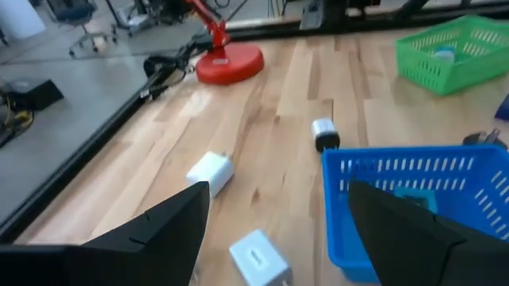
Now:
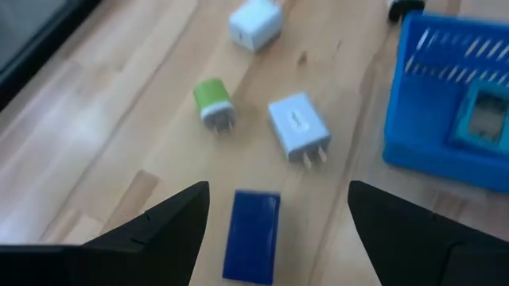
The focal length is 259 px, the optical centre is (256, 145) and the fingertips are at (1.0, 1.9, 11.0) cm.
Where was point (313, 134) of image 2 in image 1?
[274, 270]
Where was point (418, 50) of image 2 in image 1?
[343, 173]
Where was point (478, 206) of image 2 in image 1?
out of view
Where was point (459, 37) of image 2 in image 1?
[367, 160]
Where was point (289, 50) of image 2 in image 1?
[243, 190]
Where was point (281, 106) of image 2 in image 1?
[241, 247]
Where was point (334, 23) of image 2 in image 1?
[276, 160]
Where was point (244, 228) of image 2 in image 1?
out of view
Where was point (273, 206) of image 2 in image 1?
out of view
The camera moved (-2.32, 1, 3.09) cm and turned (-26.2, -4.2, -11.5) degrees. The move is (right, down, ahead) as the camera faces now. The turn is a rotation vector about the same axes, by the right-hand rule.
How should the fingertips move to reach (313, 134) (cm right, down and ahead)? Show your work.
Same point in image 1: (274, 270)
Lens distortion: small
Corrected for the turn = (274, 270) rotated by (26.2, 4.2, 11.5) degrees = (279, 147)
Disparity in x = 279 - 313 = -34 px
Pixels from centre = 279 - 256 = 23 px
Depth = (focal length * move right - pixels from centre * move ahead) / disparity = (259 * (-2.32) - 23 * 3.09) / (-34) = (-600.88 - 71.07) / (-34) = -671.95 / (-34) = 19.8 cm
Right of the camera = (x - centre x) * depth / focal length = (313 - 256) * 19.8 / 259 = 4.4 cm
Down from the camera = (y - centre y) * depth / focal length = (134 - 145) * 19.8 / 259 = -0.8 cm
From the fingertips = (right, down, depth) - fingertips = (4.4, -0.8, 19.8) - (1.0, 1.9, 11.0) = (3.4, -2.7, 8.8) cm
Would the fingertips close on that exact spot? no
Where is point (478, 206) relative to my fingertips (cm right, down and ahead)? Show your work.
Same point in image 1: out of view, so can't triangulate
Depth by eye: about 18.5 cm
Right of the camera: about 16.1 cm
Down from the camera: about 4.4 cm
From the fingertips = (right, down, depth) - fingertips = (16.1, 4.4, 18.5) - (1.0, 1.9, 11.0) = (15.1, 2.5, 7.5) cm
Would the fingertips close on that exact spot? no
